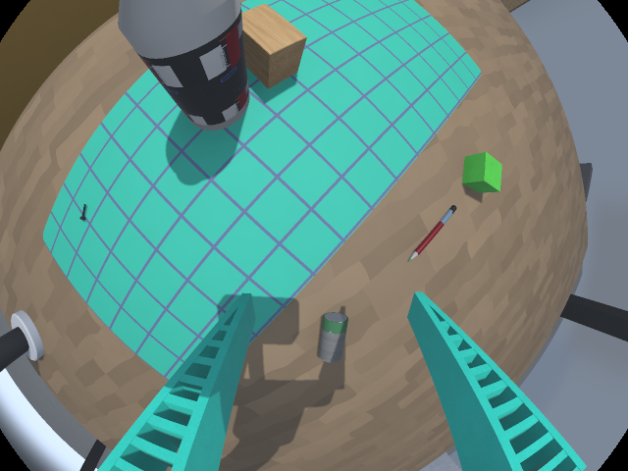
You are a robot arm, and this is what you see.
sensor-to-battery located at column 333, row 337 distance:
21.4 centimetres
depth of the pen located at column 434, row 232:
24.7 centimetres
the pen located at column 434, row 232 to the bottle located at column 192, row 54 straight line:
27.9 centimetres
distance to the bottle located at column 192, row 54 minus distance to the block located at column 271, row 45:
-5.9 centimetres
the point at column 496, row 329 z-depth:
31.3 centimetres
